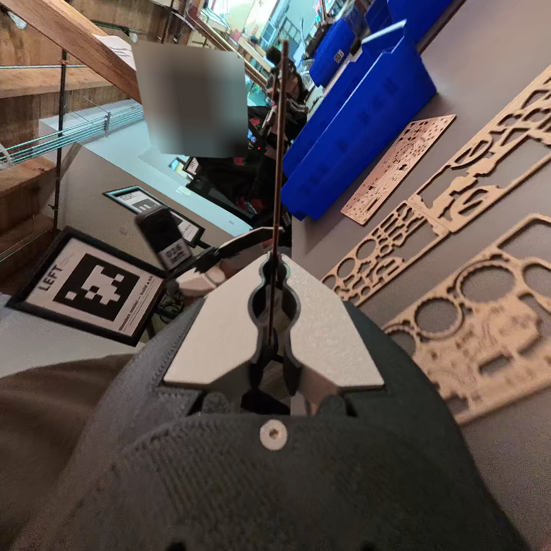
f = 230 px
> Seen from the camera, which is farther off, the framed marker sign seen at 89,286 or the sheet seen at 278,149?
The framed marker sign.
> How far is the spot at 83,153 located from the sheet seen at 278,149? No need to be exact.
Roughly 478 centimetres.
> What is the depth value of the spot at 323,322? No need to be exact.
Roughly 8 centimetres.
